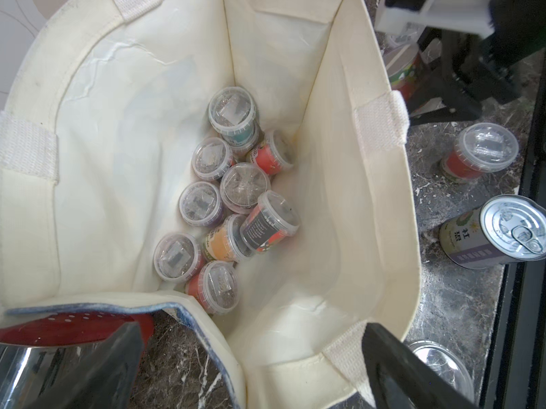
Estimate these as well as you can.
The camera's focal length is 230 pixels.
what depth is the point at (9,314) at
10.2 centimetres
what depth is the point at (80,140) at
17.9 centimetres
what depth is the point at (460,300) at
34.5 centimetres
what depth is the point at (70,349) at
22.5 centimetres
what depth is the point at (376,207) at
18.3 centimetres
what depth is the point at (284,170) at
38.0 centimetres
